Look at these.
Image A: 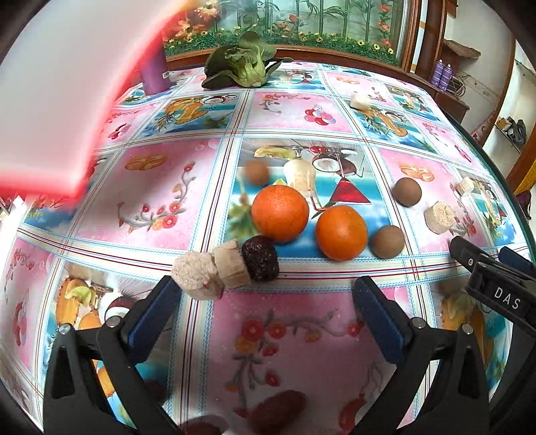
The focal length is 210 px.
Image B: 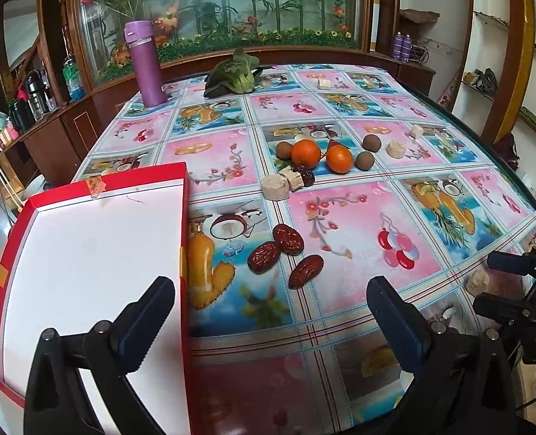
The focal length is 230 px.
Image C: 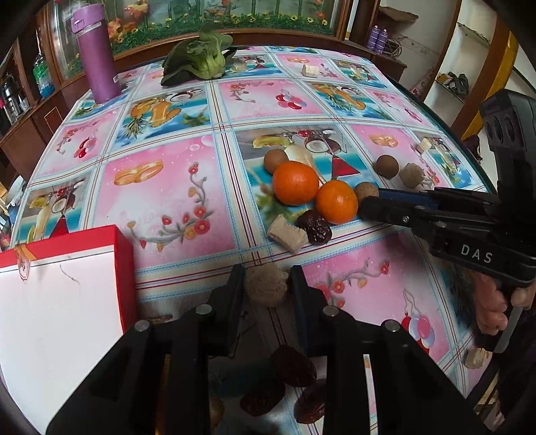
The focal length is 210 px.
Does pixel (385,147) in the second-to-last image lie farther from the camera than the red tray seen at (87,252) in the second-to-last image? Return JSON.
{"estimate": true}
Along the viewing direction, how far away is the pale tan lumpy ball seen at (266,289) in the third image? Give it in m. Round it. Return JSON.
{"estimate_m": 0.11}
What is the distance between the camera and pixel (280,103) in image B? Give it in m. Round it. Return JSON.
{"estimate_m": 0.39}
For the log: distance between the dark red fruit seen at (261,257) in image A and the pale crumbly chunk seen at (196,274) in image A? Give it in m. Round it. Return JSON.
{"estimate_m": 0.03}
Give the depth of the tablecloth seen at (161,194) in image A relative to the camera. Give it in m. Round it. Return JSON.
{"estimate_m": 0.15}
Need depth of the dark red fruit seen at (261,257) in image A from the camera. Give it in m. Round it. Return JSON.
{"estimate_m": 0.11}
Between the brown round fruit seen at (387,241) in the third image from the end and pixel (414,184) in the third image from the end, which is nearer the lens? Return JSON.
{"estimate": "brown round fruit seen at (387,241) in the third image from the end"}
